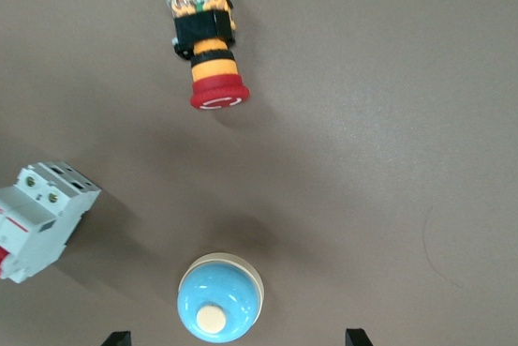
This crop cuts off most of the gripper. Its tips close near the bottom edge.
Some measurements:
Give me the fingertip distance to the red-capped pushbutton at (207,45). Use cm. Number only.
16.6
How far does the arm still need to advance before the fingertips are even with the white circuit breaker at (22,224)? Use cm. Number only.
5.6
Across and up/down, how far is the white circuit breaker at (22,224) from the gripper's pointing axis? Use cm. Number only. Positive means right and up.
[-13.2, 4.1]
